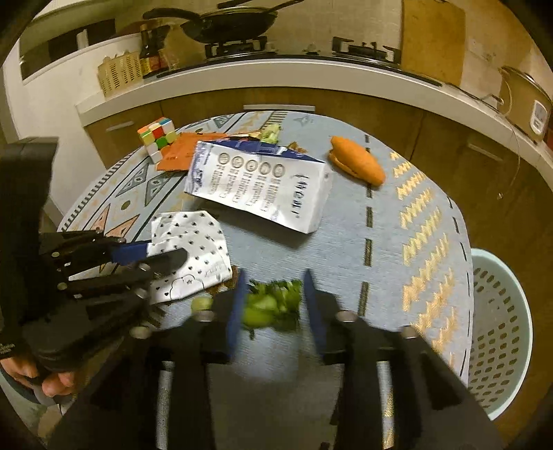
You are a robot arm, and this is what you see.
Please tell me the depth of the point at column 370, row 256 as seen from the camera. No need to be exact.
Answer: 0.16 meters
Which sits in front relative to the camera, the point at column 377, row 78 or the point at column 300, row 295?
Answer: the point at column 300, row 295
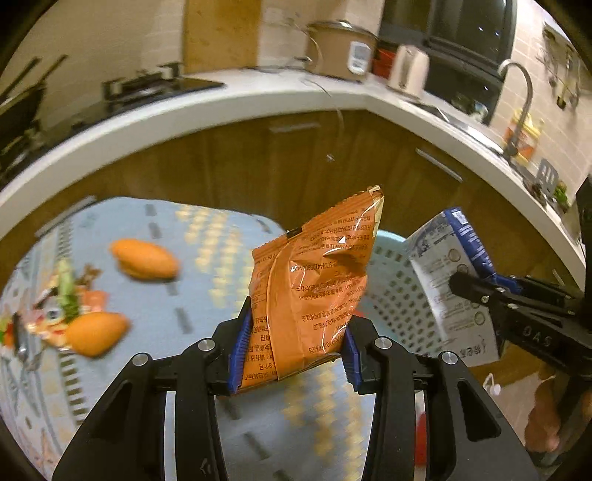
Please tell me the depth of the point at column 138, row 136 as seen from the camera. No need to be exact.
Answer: 0.25 meters
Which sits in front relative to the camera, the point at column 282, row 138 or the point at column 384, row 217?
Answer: the point at column 282, row 138
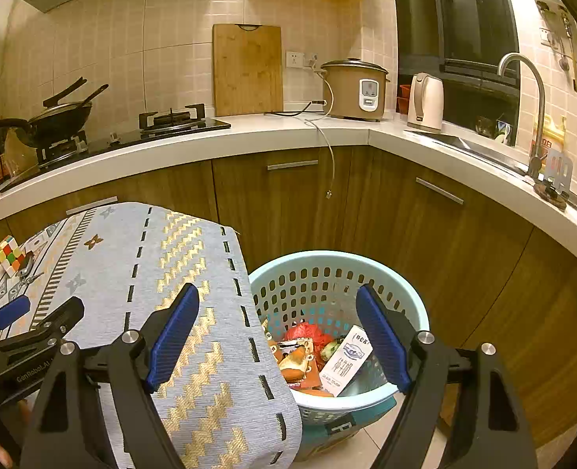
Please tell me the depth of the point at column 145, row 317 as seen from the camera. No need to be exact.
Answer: 0.20 meters
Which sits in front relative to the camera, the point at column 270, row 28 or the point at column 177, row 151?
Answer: the point at column 177, row 151
